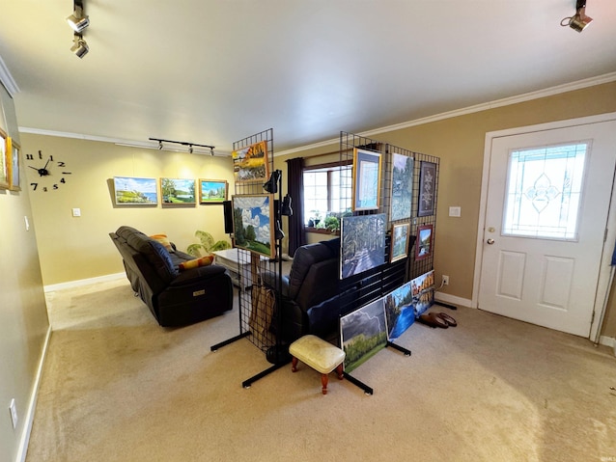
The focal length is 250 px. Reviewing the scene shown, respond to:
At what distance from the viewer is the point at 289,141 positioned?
4659 millimetres

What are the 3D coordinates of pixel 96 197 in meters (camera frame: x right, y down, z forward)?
(-3.61, -0.58, 4.26)

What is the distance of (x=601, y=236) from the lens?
2358 millimetres

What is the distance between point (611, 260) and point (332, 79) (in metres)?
3.06

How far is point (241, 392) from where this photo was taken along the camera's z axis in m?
1.87

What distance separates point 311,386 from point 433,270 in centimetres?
217

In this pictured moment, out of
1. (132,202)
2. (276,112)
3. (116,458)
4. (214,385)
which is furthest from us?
(132,202)

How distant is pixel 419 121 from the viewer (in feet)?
11.1

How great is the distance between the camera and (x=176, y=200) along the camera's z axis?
5.12 m

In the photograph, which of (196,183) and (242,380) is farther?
(196,183)

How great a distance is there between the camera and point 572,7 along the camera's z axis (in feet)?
4.57

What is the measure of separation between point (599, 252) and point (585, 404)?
4.83ft

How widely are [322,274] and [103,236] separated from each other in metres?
4.35

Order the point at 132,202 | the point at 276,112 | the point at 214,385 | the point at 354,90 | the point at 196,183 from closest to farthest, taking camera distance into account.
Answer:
the point at 214,385
the point at 354,90
the point at 276,112
the point at 132,202
the point at 196,183

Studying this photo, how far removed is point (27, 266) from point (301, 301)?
2.35 meters

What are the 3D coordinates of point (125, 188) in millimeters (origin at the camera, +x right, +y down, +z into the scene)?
(-3285, -766, 4487)

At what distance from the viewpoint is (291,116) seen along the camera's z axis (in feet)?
10.5

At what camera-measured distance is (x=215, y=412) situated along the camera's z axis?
66.8 inches

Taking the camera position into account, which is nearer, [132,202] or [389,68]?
[389,68]

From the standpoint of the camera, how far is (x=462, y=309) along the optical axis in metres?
3.16

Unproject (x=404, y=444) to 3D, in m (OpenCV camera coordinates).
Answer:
(0.56, 1.25, 1.46)

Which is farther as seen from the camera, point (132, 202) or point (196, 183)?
point (196, 183)

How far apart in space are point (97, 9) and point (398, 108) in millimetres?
2762
